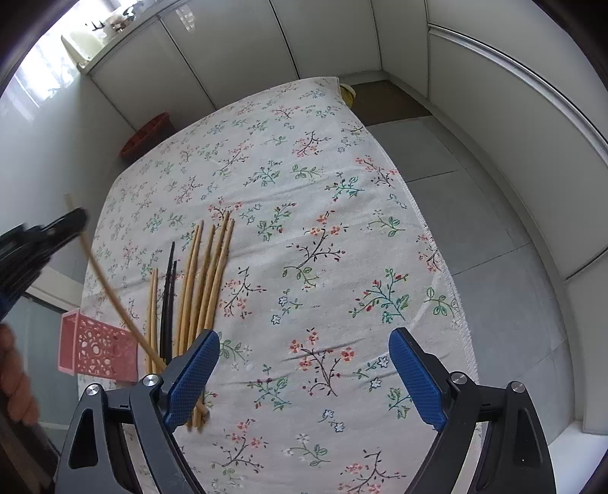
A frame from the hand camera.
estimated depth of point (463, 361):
14.6 cm.
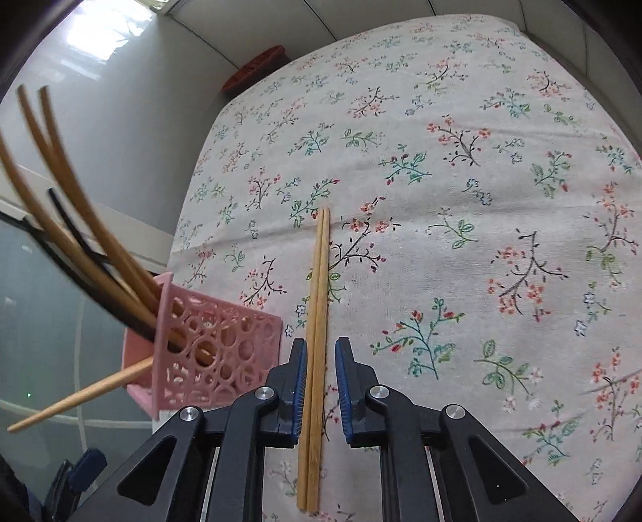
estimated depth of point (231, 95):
60.6 cm.
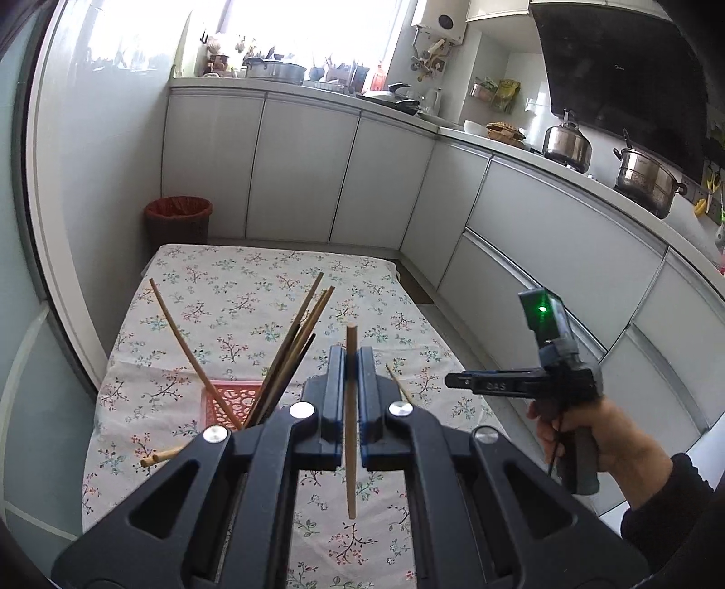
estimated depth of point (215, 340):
40.1 cm.
